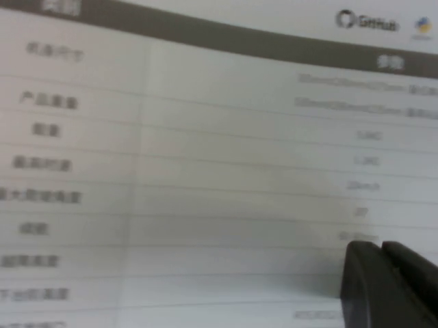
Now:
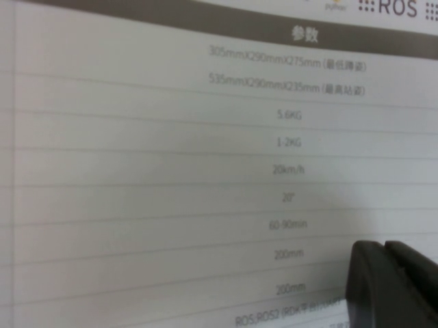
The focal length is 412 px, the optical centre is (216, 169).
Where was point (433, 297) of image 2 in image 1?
on the gripper
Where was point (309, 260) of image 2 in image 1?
hidden
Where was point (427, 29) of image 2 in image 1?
out of view
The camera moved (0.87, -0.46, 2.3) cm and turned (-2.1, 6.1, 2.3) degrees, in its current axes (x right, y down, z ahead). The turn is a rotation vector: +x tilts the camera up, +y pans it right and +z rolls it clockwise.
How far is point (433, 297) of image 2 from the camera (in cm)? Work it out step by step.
In image 1: it moves with the camera, so can't triangulate
Estimated depth ≈ 8.3 cm
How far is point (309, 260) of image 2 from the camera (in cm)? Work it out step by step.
In image 1: hidden, so can't triangulate
Estimated depth ≈ 16.5 cm
